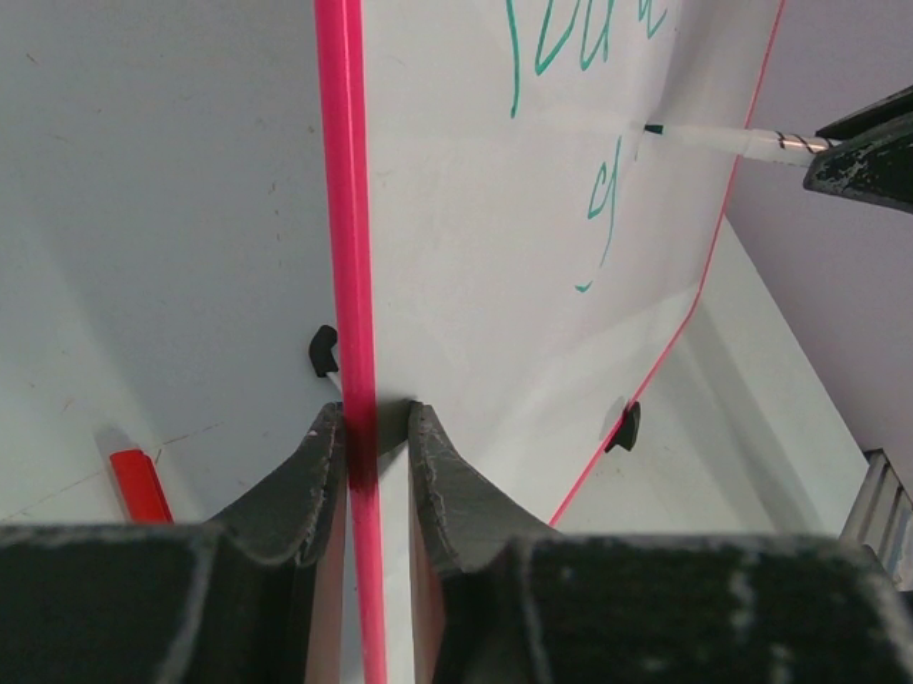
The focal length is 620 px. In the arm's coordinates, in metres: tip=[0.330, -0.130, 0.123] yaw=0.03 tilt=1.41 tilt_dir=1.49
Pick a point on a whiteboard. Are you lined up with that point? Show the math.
Whiteboard: at (545, 214)
Where the gripper would land if lowered straight down: (206, 519)
Offset right in the image ≈ 0.037 m
Offset up in the image ≈ 0.062 m
Image right, in the arm's axes = (cos(yaw), sin(yaw)) = (cos(0.03), sin(0.03)) = (1.000, 0.030)
Image up, in the arm's axes = (-sin(yaw), cos(yaw)) = (-0.030, 1.000)
Move = offset right * image right + offset up * image up = 0.037 * (1.000, 0.030) + 0.062 * (-0.030, 1.000) = (0.035, 0.063) m
New position = tip + move = (0.330, -0.130) + (0.035, 0.063) = (0.365, -0.067) m
Distance to move = sqrt(0.035^2 + 0.063^2) = 0.072 m
Lined up (within 0.02 m)? 0.072 >= 0.02, so no
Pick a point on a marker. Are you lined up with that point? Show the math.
Marker: at (768, 146)
Where the gripper would land if lowered straight down: (206, 519)
Offset right in the image ≈ 0.120 m
Offset up in the image ≈ 0.108 m
Image right, in the arm's axes = (cos(yaw), sin(yaw)) = (cos(0.03), sin(0.03)) = (1.000, 0.030)
Image up, in the arm's axes = (-sin(yaw), cos(yaw)) = (-0.030, 1.000)
Move = offset right * image right + offset up * image up = 0.120 * (1.000, 0.030) + 0.108 * (-0.030, 1.000) = (0.117, 0.112) m
New position = tip + move = (0.330, -0.130) + (0.117, 0.112) = (0.447, -0.018) m
Distance to move = sqrt(0.117^2 + 0.112^2) = 0.162 m
Lined up (within 0.02 m)? 0.162 >= 0.02, so no
